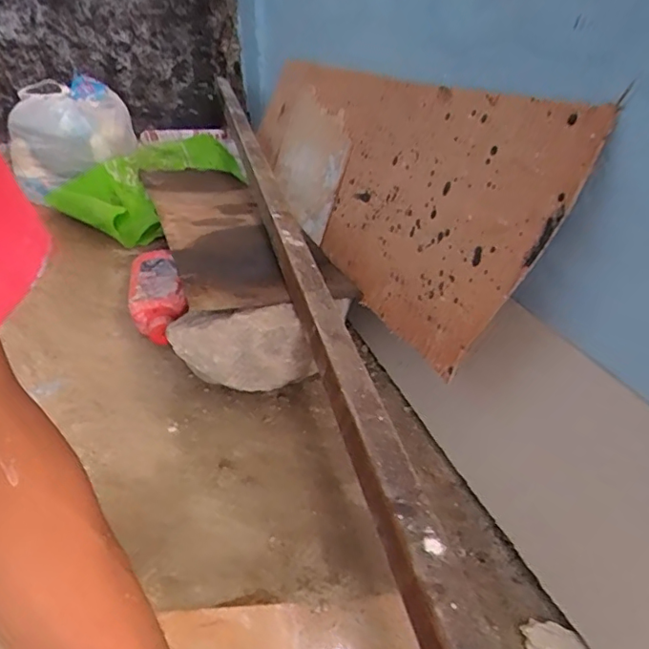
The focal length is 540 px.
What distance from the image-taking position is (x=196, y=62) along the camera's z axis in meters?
1.60

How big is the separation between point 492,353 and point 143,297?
1.679ft

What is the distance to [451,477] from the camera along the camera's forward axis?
0.58 m

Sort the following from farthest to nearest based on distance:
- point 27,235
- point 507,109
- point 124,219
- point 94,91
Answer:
point 94,91 → point 124,219 → point 507,109 → point 27,235

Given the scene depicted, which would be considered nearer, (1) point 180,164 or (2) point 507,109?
(2) point 507,109

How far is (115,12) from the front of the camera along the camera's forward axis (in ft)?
4.85

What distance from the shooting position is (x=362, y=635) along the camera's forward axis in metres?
0.45

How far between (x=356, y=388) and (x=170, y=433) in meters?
0.27

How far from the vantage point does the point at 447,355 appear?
21.02 inches

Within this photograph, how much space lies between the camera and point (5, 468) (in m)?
0.30

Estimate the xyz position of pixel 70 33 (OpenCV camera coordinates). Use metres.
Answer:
(-0.686, -0.784, 1.469)

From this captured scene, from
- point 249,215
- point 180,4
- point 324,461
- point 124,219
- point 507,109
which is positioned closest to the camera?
point 507,109

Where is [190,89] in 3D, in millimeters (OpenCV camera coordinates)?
(-399, -699, 1618)

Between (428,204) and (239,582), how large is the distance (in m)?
0.43

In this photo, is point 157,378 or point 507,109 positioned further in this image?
point 157,378

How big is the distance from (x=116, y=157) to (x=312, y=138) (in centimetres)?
53.3

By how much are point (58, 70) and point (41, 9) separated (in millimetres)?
146

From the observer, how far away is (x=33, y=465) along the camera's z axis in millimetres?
315

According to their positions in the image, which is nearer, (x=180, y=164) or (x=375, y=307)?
(x=375, y=307)

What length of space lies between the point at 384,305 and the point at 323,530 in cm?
26.9

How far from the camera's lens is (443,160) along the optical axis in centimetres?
58.8

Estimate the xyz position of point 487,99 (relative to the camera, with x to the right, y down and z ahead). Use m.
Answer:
(0.162, -0.224, 0.541)

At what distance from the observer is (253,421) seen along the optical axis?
0.66 m
